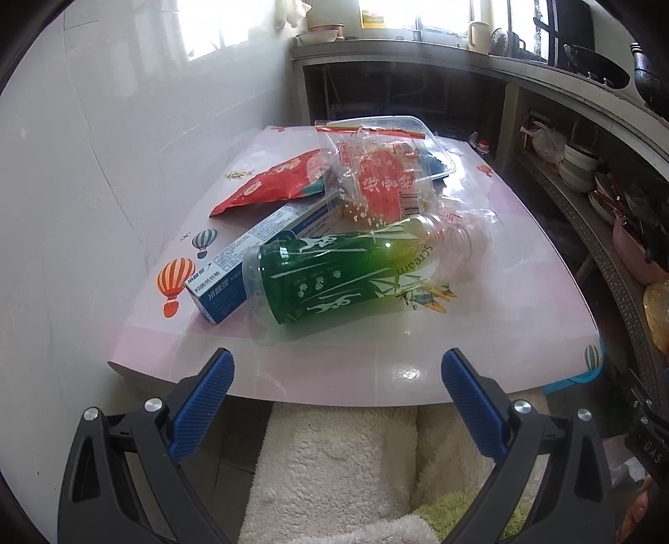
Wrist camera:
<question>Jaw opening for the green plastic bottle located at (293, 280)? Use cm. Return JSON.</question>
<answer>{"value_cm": 5.5}</answer>
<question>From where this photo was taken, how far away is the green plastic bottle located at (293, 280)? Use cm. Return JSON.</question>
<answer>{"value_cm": 18.1}</answer>
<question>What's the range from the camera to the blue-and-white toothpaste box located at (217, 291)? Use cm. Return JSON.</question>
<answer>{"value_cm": 20.9}</answer>
